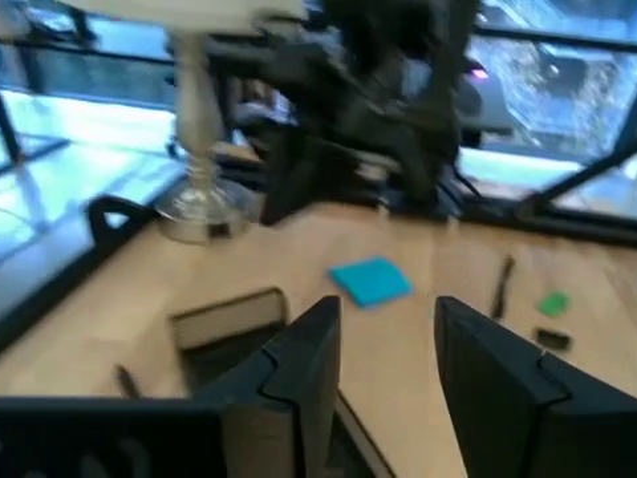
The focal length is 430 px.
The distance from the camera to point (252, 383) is 2.5 inches.
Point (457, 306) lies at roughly 3.8 inches from the camera.
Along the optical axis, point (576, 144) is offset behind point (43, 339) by 110.0 inches.
